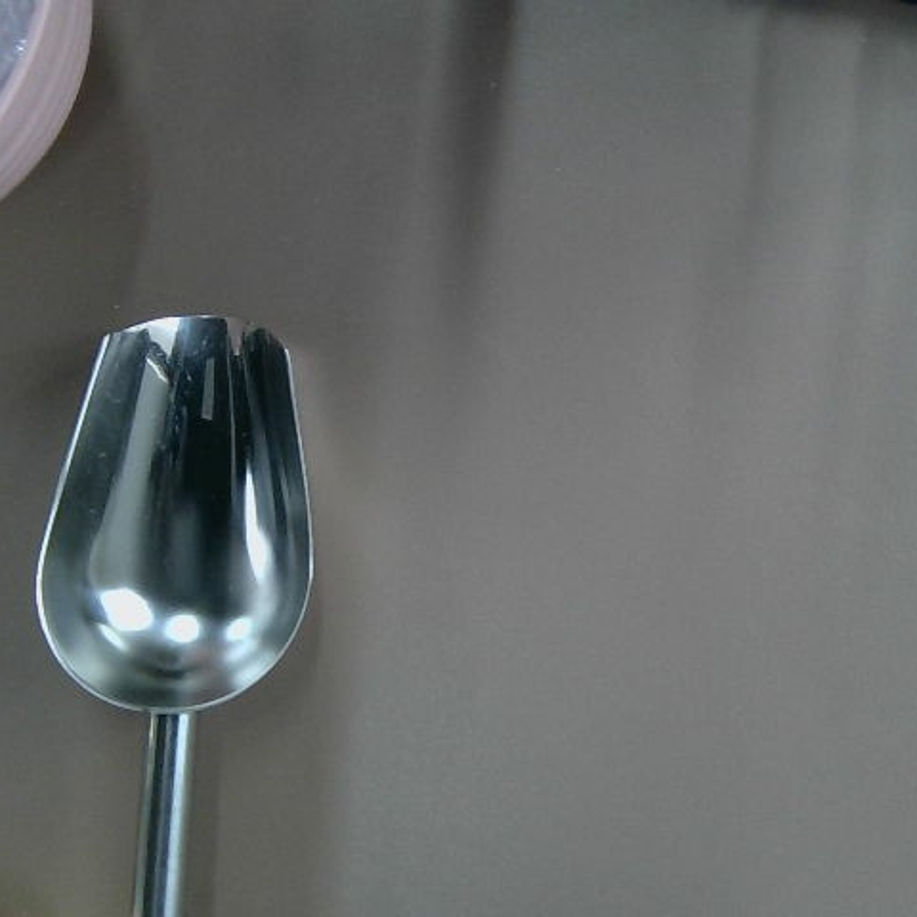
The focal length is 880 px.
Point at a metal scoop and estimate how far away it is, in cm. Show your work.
Pixel: (172, 581)
Edges: (37, 581), (288, 643)
Span in pixels = √((288 - 37)² + (643 - 581)²) = 259 px
Real span ≈ 9.0 cm
Depth = focal length · real span / span in pixels = 880 · 9.0 / 259 = 30.6 cm
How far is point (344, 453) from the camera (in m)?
0.349
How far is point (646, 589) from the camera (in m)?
0.355
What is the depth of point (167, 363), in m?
0.328
